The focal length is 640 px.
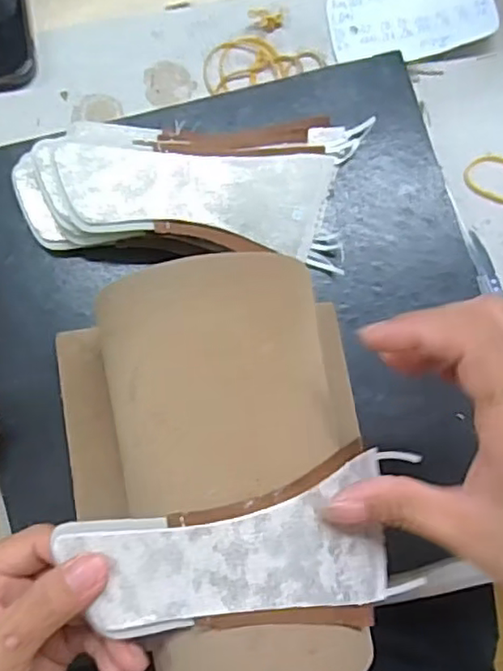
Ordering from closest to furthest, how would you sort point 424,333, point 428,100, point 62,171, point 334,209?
point 424,333
point 62,171
point 334,209
point 428,100

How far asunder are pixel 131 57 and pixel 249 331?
0.26m

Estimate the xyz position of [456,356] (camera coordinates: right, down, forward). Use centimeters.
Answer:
(7.0, 0.8, 22.0)

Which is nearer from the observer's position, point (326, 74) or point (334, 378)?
point (334, 378)

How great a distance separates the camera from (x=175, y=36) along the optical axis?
431mm

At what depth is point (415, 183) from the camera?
0.40m

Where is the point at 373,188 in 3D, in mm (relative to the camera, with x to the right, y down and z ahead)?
(74, -86, 401)

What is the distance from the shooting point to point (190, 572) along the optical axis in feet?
0.77

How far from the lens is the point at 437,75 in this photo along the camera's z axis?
438 millimetres

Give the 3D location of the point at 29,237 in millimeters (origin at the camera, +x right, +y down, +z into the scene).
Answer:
(-127, -54, 375)

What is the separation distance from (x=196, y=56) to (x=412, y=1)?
144mm

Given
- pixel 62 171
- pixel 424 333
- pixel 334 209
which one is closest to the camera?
pixel 424 333

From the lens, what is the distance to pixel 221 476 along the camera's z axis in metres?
0.24

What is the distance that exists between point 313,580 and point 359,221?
22.9 centimetres

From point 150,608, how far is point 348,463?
101mm

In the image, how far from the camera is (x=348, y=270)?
1.280 ft

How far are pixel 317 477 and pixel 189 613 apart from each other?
7.3 centimetres

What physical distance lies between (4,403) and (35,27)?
23.8 cm

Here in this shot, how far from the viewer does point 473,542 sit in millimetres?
223

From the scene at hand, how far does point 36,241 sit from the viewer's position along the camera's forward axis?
1.230 ft

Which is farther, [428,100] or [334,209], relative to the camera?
[428,100]

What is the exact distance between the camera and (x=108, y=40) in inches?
16.93

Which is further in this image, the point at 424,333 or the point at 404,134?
the point at 404,134
